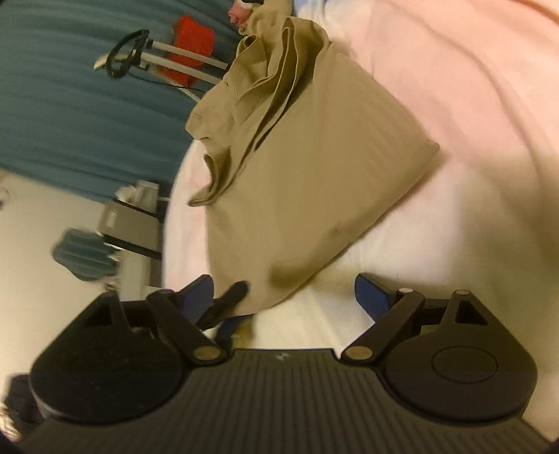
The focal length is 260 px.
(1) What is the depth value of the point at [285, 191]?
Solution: 217 millimetres
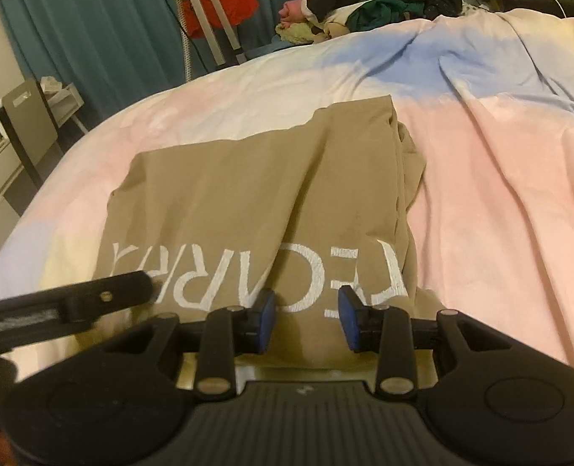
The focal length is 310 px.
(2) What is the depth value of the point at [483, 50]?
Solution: 337 millimetres
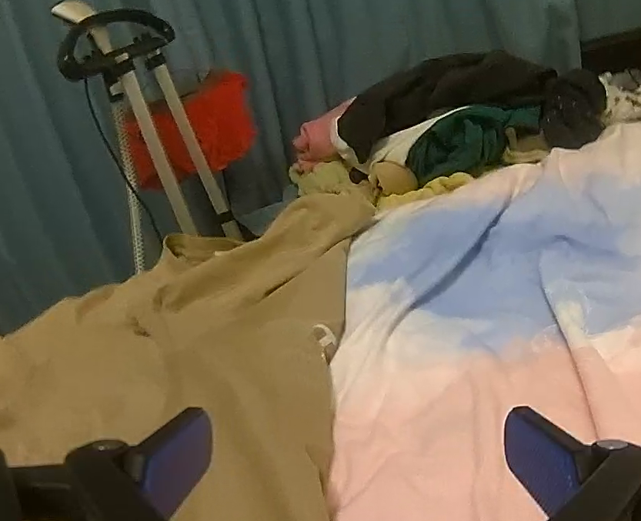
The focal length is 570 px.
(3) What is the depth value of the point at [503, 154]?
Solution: 1183 millimetres
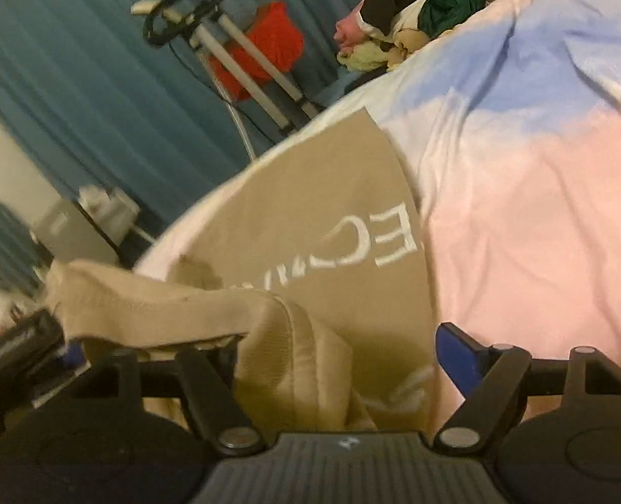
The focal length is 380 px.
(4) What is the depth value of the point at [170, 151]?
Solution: 1622 millimetres
